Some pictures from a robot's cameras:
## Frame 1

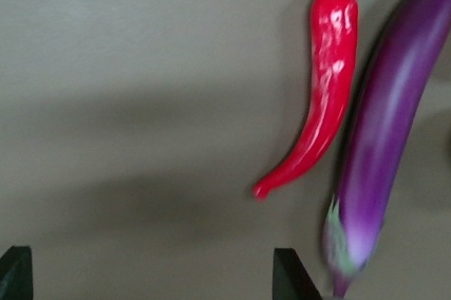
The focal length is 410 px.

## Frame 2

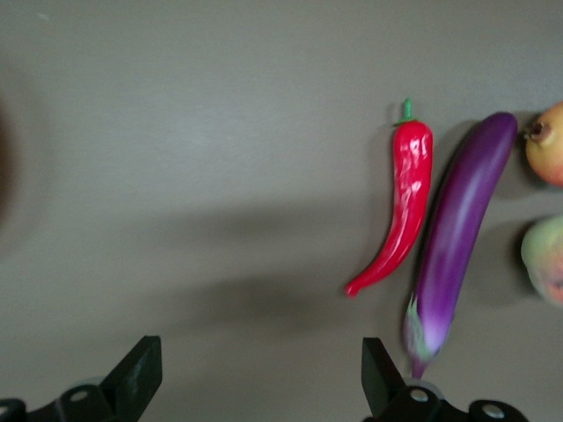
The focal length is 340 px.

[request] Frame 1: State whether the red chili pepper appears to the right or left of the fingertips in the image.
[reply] right
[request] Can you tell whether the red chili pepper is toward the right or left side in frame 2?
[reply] right
